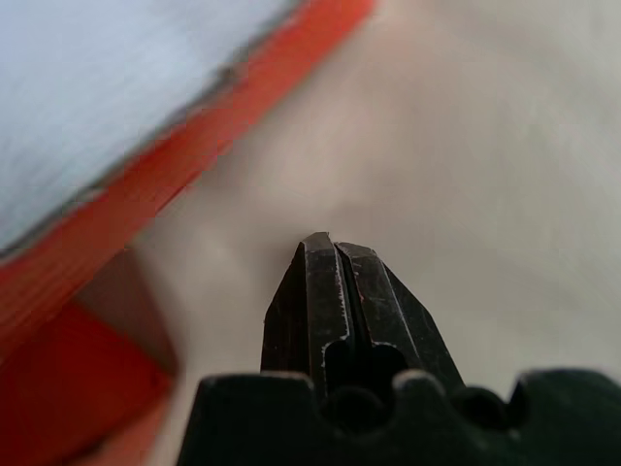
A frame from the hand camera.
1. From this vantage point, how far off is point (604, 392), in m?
0.054 m
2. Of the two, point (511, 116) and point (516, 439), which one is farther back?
Point (511, 116)
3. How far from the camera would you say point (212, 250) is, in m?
0.113 m
